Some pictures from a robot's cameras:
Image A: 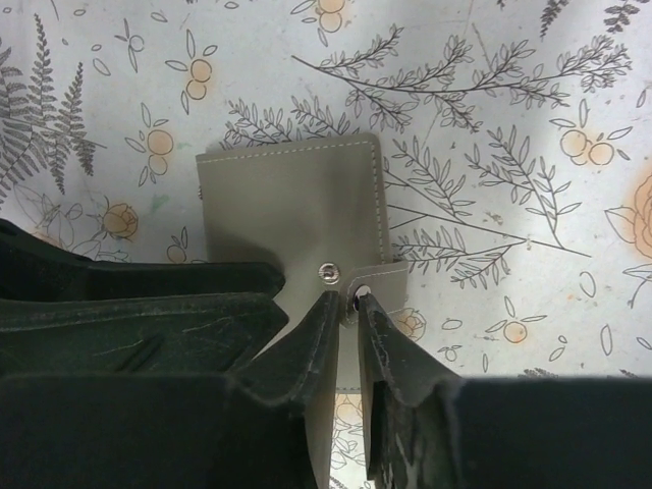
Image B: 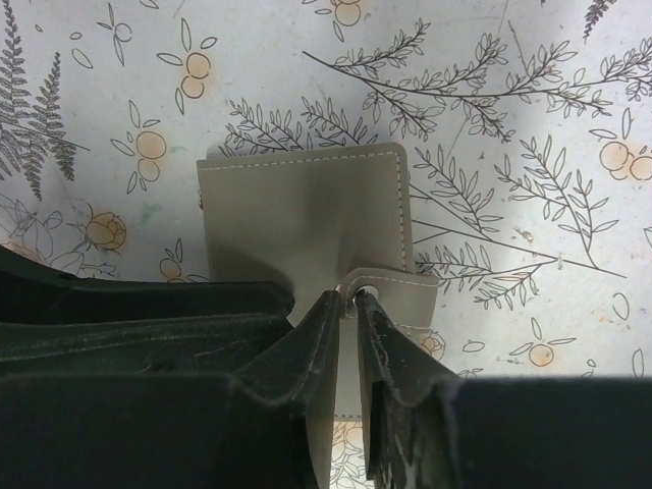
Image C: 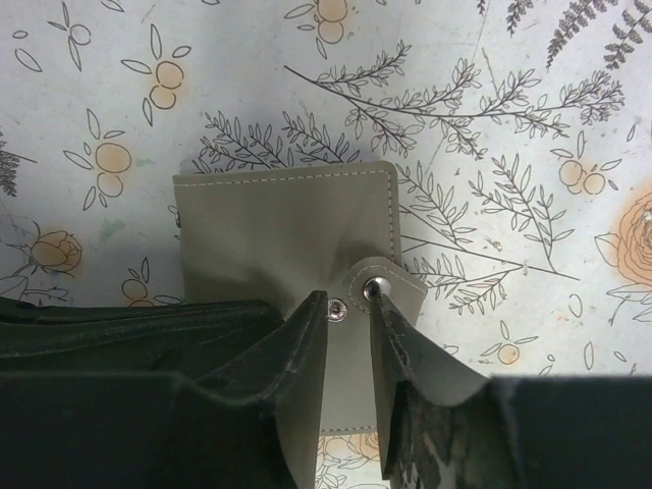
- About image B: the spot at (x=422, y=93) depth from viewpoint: 5.9 inches
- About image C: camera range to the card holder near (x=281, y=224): 6.0 inches
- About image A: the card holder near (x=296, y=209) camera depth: 7.0 inches
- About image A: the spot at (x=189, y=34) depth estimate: 7.3 inches
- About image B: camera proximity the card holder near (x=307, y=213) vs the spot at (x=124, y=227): the card holder near (x=307, y=213)
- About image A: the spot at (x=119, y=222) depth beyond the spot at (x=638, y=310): 2.0 inches
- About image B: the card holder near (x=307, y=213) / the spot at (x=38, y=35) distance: 5.0 inches
